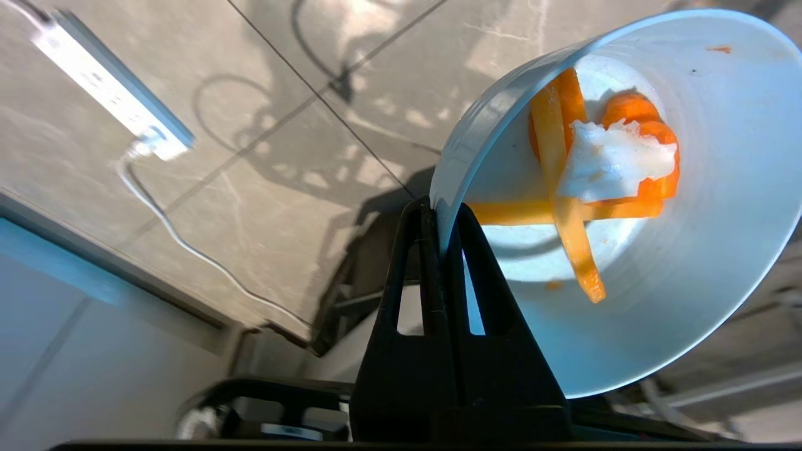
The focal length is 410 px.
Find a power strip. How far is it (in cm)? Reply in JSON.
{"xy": [67, 42], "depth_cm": 52.0}
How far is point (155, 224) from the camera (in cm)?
79.4
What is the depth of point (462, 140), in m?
0.108
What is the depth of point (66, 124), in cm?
63.5
